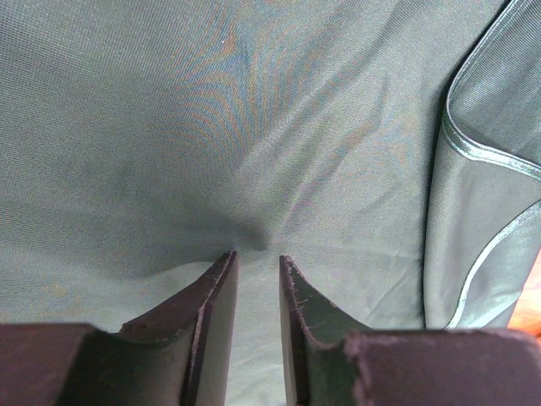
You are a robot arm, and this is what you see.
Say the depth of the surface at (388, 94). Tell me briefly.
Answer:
Somewhere near 13.6cm.
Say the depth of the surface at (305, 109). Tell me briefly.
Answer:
Somewhere near 12.7cm.
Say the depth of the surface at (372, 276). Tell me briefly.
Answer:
Somewhere near 21.7cm.
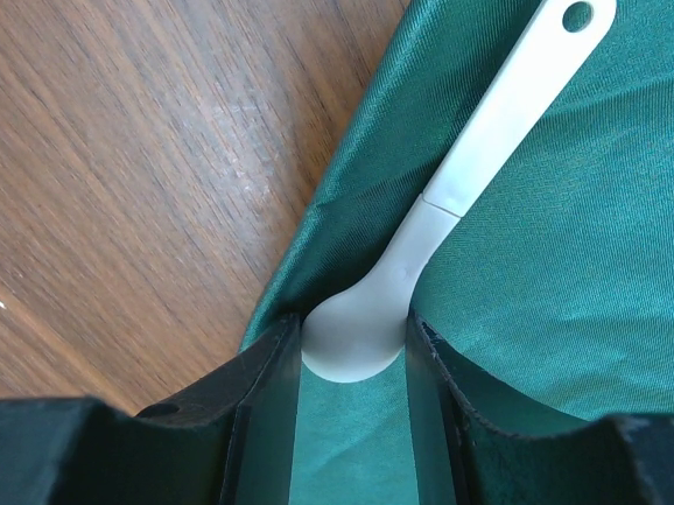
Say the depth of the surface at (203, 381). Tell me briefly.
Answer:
Somewhere near 9.1cm.
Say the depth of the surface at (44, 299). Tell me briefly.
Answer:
Somewhere near 15.3cm.
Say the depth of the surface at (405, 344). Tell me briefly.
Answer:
Somewhere near 13.9cm.
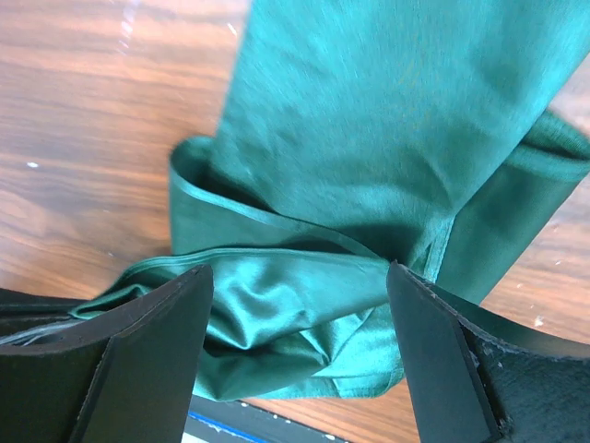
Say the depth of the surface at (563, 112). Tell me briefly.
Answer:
Somewhere near 14.6cm.
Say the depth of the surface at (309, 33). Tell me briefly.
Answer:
Somewhere near 16.0cm.
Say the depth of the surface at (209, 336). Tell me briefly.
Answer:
Somewhere near 25.7cm.
